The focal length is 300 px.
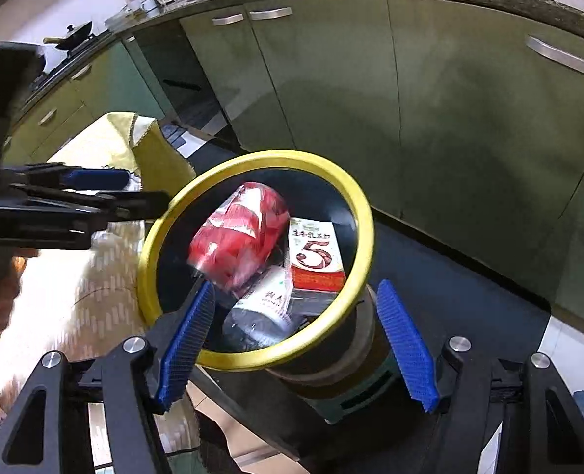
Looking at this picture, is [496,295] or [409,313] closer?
[409,313]

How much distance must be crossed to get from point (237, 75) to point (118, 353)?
0.99m

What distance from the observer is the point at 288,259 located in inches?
11.84

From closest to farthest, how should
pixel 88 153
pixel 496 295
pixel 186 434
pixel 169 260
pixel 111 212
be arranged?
pixel 111 212 < pixel 186 434 < pixel 169 260 < pixel 88 153 < pixel 496 295

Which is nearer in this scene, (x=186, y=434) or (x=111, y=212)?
(x=111, y=212)

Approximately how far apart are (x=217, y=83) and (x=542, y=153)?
104.7cm

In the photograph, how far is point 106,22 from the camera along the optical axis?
1.47 meters

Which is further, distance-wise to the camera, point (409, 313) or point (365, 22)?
point (365, 22)

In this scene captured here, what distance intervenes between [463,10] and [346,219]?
0.37 metres

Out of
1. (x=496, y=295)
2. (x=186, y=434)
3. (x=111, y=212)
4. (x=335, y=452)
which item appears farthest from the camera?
(x=496, y=295)

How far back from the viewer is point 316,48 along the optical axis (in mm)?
577

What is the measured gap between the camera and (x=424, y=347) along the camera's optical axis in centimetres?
7.4

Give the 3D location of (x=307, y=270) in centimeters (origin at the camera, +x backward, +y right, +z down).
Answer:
(-27.8, 1.4, 3.1)

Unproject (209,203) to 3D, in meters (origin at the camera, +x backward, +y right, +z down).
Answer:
(-0.344, -0.096, -0.039)

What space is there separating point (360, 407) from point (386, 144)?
2.194ft

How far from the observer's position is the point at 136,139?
444 millimetres

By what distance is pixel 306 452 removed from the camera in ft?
2.18

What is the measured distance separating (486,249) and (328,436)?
65.1cm

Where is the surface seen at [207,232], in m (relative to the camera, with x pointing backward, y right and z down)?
(-0.305, -0.087, -0.004)

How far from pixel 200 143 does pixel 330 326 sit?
1634mm

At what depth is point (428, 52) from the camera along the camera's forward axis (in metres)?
0.41

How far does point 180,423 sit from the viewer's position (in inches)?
7.63

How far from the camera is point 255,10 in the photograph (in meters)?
0.58
